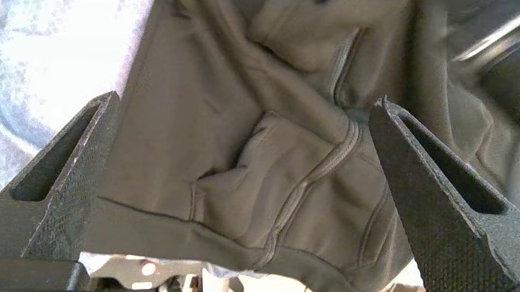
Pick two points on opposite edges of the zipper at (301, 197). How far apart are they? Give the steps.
True size: about 18.9 cm
Edge pixels: (264, 249), (357, 123)
Size in the image = sqrt((357 - 264)^2 + (249 - 123)^2) = 157 px
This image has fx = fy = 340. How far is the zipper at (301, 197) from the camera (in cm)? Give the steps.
Distance from the camera = focal length * true size / size in the image = 340 * 18.9 / 157 = 40.9 cm
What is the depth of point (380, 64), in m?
0.378
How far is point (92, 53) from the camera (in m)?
0.306
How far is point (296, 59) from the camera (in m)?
0.336
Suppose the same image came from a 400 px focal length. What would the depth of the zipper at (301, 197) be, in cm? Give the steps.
Distance from the camera = focal length * true size / size in the image = 400 * 18.9 / 157 = 48.2 cm
